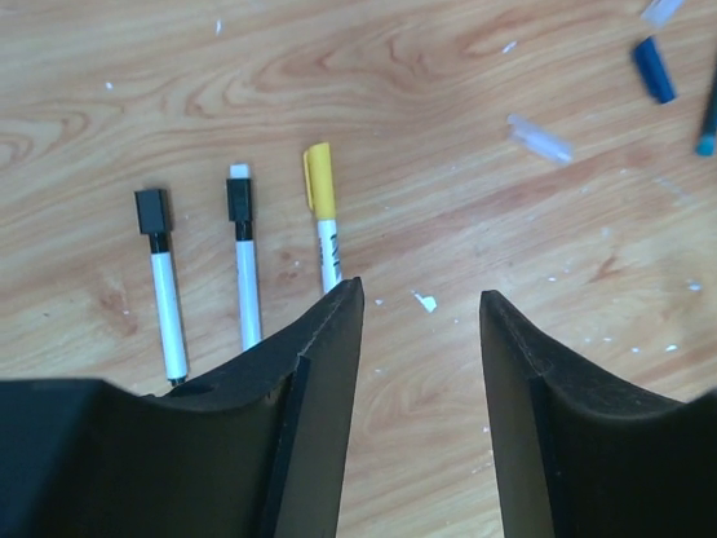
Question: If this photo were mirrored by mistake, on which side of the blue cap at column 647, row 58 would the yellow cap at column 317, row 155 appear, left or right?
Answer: right

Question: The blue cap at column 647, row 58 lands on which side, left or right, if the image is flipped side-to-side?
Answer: left

